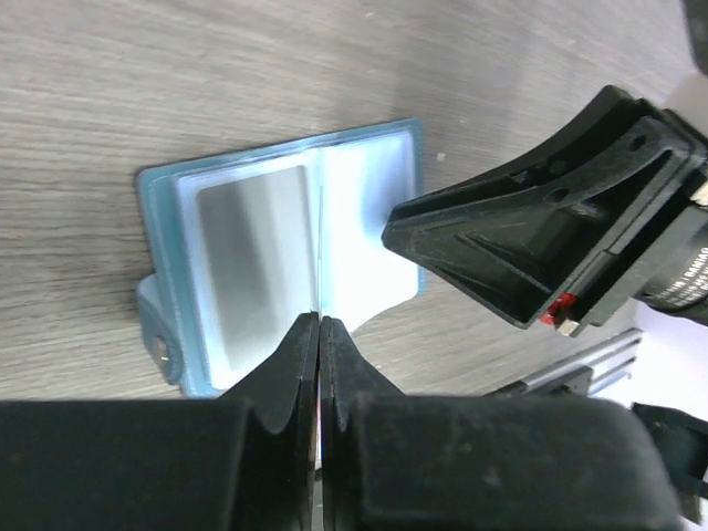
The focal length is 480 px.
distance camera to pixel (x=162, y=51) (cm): 16.7
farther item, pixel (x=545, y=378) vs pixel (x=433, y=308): pixel (x=545, y=378)
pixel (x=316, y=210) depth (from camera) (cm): 22.3
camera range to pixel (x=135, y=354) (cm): 18.8
